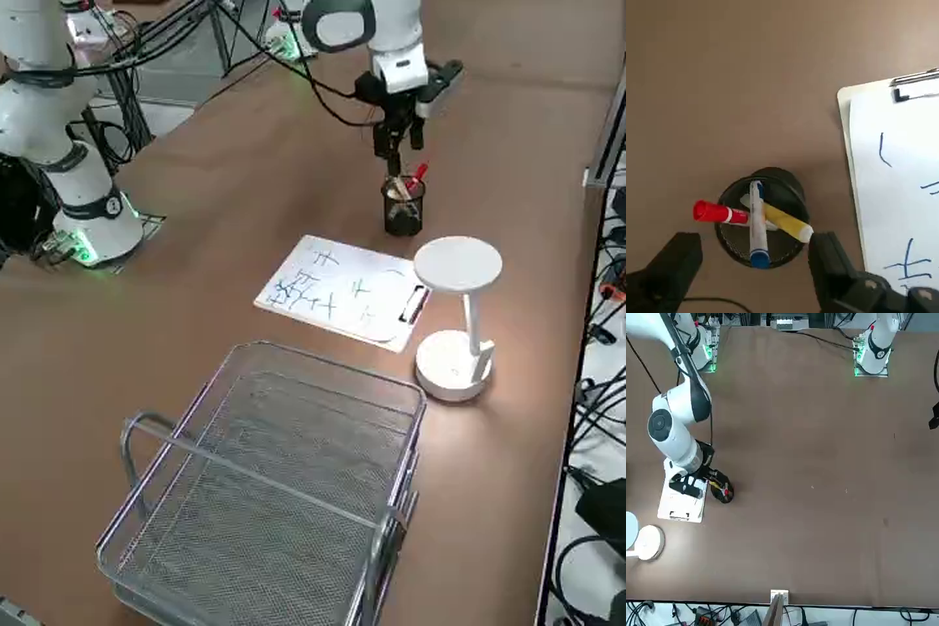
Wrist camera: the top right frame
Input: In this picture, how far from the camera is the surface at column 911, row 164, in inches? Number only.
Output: 12.2
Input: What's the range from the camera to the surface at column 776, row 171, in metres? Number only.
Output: 0.301
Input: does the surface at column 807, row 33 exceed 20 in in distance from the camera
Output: no
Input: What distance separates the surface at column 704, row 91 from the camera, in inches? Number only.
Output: 12.8
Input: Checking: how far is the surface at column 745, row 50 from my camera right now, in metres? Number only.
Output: 0.317
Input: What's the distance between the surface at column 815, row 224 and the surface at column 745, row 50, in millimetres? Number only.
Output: 240
